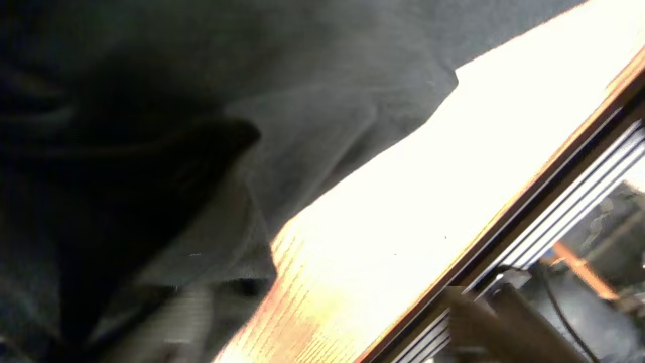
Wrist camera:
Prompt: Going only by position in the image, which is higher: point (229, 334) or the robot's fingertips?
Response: The robot's fingertips

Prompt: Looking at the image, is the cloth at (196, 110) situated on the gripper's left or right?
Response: Left

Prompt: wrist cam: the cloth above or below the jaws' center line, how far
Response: Up: 4.6cm

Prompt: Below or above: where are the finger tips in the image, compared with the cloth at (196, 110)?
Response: Below

